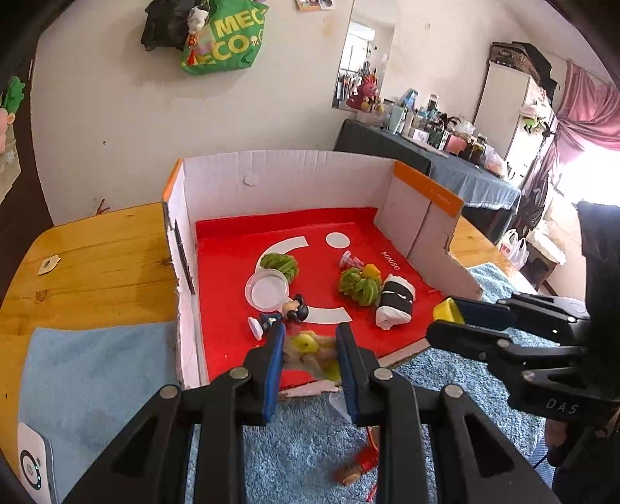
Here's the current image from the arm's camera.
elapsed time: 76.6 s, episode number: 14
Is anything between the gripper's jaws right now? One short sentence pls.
Yes, a small item with yellow-green and pale brownish parts appears between the jaws.
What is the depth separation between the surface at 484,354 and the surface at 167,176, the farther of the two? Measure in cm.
91.8 cm
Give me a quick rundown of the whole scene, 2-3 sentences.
An open cardboard box with a red bottom sits in the middle, with small toys, green bits and a round white-rimmed piece inside. A black gripper reaches in from the near edge, and another black arm comes in from the right. Behind are a pale wall with hanging bags, a mirror, a cloth-covered side table full of bottles, and a window with a pink curtain.
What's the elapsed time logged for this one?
76.6 s
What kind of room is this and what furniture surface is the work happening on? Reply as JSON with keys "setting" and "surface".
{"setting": "lived-in room in a home", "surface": "wooden table partly covered with blue cloths"}
